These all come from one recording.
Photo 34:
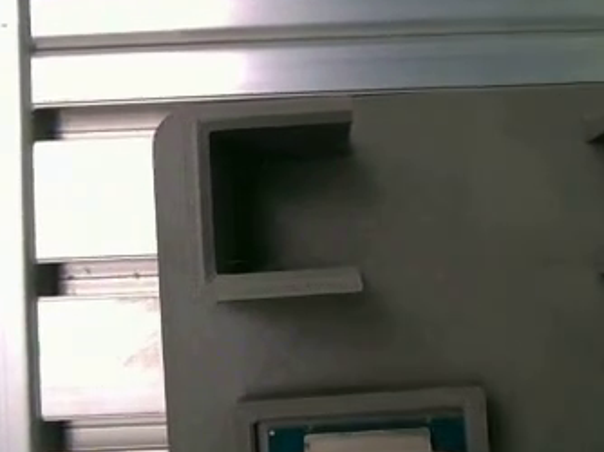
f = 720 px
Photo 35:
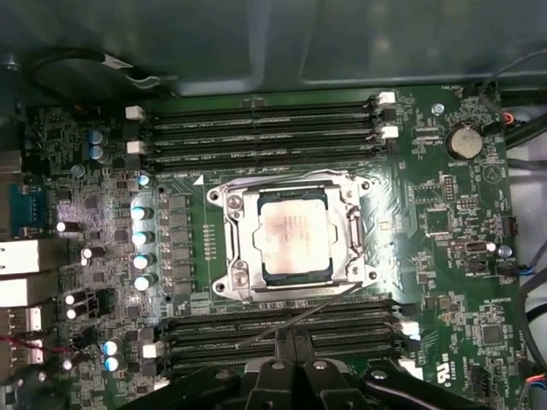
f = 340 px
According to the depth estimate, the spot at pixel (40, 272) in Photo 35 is 18.8 centimetres from the camera.
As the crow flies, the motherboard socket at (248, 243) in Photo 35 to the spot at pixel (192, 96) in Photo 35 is 9.9 centimetres.
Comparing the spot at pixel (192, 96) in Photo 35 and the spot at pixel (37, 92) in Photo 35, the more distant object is the spot at pixel (192, 96) in Photo 35.
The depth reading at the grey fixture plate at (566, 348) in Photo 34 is 17.4 centimetres.
